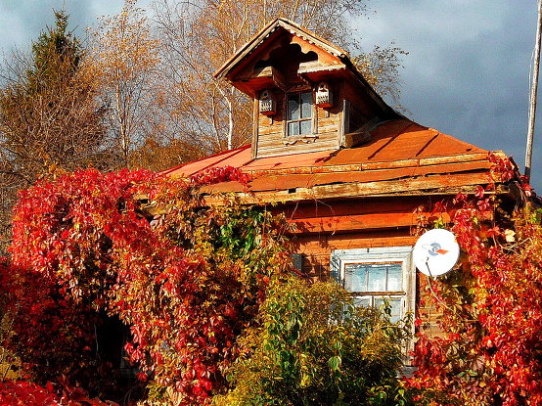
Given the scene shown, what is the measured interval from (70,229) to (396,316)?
4520mm

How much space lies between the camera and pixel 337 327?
20.0 ft

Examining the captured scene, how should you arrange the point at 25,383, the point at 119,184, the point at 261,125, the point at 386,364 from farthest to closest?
1. the point at 261,125
2. the point at 119,184
3. the point at 386,364
4. the point at 25,383

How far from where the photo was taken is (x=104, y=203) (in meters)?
9.18

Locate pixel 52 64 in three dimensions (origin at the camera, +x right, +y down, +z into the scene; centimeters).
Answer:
(-807, -511, 2552)

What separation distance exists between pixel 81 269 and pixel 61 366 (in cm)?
158

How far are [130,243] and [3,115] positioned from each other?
17.5m

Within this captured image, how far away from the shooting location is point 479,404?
7.72 m

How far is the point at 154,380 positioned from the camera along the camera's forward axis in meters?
8.09

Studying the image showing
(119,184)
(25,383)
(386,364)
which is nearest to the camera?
(25,383)

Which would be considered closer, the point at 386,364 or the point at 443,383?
the point at 386,364

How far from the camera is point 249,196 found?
29.9 feet

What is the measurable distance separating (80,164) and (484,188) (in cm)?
1701

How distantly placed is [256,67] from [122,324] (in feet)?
16.6

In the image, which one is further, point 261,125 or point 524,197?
point 261,125

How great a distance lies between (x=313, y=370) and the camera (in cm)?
566

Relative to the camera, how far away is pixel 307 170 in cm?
991

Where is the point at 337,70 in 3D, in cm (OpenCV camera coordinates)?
(103, -209, 1153)

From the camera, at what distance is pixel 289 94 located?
12.4 metres

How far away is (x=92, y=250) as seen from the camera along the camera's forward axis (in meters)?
9.13

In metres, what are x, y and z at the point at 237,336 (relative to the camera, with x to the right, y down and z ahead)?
(-0.38, 1.51, 7.77)

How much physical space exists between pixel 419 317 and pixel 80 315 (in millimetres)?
4629
